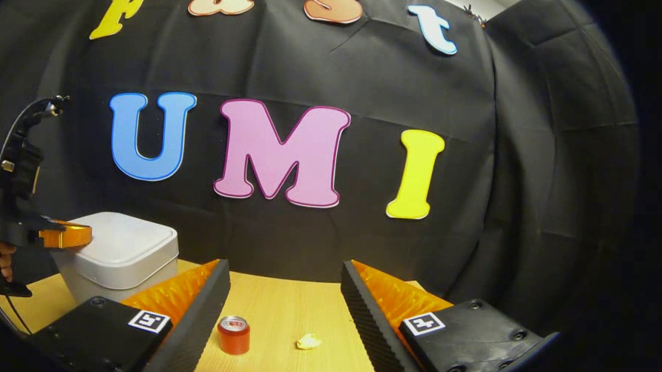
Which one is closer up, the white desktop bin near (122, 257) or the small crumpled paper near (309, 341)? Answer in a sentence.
Between the small crumpled paper near (309, 341) and the white desktop bin near (122, 257), the nearer to the camera turns out to be the white desktop bin.
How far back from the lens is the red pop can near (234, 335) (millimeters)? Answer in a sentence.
Measured from the camera, the red pop can near (234, 335) is 316 millimeters away.
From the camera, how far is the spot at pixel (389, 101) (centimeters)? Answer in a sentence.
The z-distance from the camera to the spot at pixel (389, 101) is 67.3 centimeters.
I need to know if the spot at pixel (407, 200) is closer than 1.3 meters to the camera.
yes
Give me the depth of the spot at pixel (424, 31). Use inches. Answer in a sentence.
The range from the camera to the spot at pixel (424, 31) is 26.6 inches.
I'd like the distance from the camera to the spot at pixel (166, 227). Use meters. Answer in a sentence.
Relative to the camera, the spot at pixel (166, 227) sits at a depth of 0.389 meters.
